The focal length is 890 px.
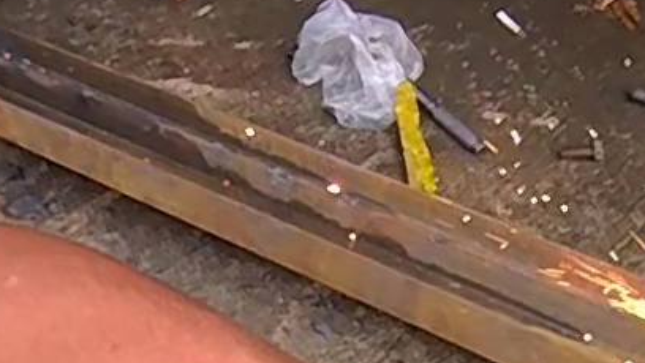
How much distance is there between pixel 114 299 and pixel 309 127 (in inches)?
24.27

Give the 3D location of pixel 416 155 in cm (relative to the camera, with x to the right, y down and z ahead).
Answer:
(9.1, -2.5, 85.8)

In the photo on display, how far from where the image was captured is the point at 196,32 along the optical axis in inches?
40.50

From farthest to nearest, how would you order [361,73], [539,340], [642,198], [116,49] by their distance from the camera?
1. [116,49]
2. [361,73]
3. [642,198]
4. [539,340]

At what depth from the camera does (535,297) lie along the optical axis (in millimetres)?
687

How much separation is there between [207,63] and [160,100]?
0.09m

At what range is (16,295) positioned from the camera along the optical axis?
283 millimetres

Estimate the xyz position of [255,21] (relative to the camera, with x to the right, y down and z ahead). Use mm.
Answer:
(-78, -187, 1038)

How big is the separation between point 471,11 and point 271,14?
23.4 centimetres

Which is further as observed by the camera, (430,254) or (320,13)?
(320,13)

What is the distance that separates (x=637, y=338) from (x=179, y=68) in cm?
56.9

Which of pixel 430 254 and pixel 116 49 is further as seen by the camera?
pixel 116 49

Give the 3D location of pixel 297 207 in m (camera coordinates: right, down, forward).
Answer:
(-0.021, 0.022, 0.765)

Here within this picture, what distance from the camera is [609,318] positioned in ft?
2.17

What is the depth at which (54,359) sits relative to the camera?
0.943ft

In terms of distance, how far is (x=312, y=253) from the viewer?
0.69 m

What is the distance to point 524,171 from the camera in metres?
0.85

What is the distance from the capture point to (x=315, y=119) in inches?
36.15

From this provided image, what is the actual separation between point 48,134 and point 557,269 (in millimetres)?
451

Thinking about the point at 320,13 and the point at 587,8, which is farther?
the point at 587,8

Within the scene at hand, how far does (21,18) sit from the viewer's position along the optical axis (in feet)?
3.47

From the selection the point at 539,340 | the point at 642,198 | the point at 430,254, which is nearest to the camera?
the point at 539,340

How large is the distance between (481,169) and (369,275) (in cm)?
23.5
